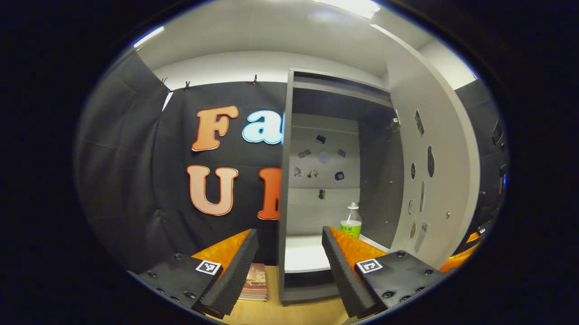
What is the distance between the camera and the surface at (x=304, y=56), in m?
1.390

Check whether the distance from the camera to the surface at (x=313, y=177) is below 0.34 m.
No

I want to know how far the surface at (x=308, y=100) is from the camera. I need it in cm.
46.8

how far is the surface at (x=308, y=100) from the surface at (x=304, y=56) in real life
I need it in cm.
162.2

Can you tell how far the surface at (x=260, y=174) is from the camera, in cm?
69.4

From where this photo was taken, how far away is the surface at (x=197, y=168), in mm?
684

